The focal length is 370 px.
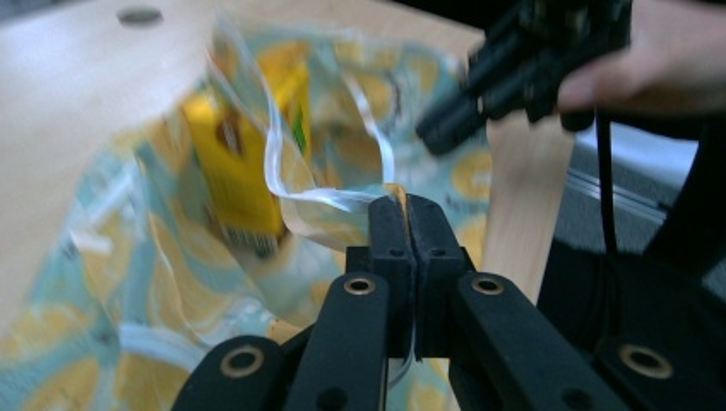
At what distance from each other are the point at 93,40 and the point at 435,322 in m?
0.498

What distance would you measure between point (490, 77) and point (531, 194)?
0.117 m

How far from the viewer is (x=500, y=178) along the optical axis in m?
0.318

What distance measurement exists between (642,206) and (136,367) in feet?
4.809

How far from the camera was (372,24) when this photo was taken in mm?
492

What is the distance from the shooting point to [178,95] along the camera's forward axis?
358mm

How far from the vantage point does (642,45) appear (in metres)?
0.204

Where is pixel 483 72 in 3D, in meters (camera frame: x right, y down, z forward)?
(0.078, -0.086, 0.239)

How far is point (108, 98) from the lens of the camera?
345mm

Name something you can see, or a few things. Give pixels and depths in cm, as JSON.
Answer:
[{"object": "carton", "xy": [228, 163], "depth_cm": 19.2}]

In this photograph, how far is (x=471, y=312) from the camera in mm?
65

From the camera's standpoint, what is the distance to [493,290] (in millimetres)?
72

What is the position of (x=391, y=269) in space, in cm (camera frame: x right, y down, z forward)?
(0.6, 1.4, 7.9)

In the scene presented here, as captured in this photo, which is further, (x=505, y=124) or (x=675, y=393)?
(x=505, y=124)

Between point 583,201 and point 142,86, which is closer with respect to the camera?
point 142,86

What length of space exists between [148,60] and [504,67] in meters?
0.360

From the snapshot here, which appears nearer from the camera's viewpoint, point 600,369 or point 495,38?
point 600,369

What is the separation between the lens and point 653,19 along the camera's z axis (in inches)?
8.17
